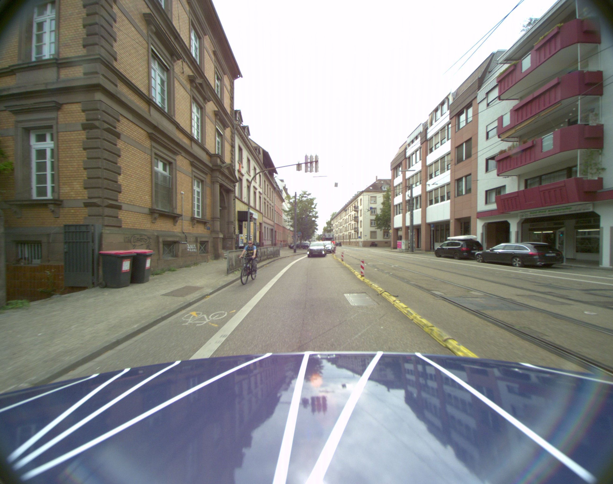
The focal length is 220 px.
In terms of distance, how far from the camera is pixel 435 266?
1362cm

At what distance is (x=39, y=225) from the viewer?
6759mm

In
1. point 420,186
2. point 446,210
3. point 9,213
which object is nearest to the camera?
point 9,213

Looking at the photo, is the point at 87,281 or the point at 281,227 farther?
the point at 281,227

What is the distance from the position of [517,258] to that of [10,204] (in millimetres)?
22887

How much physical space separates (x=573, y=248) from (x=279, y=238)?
39028mm

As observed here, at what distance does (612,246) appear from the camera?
10819 mm

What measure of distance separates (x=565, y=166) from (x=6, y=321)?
2341 cm

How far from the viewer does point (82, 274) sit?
6.09m

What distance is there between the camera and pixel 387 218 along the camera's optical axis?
50.7 m

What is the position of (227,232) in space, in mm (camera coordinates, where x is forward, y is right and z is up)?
(16408, -6114, 891)

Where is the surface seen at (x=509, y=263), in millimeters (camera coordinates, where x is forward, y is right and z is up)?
(13365, 12548, -1193)

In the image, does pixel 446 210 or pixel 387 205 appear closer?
pixel 446 210

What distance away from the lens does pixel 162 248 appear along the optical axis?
9.14 metres

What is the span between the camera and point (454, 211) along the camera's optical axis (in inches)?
886

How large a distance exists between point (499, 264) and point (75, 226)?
879 inches

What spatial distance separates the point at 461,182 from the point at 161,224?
2677 centimetres

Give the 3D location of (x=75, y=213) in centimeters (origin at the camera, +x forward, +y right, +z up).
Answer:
(658, -709, 95)

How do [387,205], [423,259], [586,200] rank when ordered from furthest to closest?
[387,205]
[423,259]
[586,200]

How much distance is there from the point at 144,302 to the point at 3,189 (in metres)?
6.49

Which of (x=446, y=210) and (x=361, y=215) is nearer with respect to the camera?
(x=446, y=210)

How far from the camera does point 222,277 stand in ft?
30.6

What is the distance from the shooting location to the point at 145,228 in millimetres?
8317
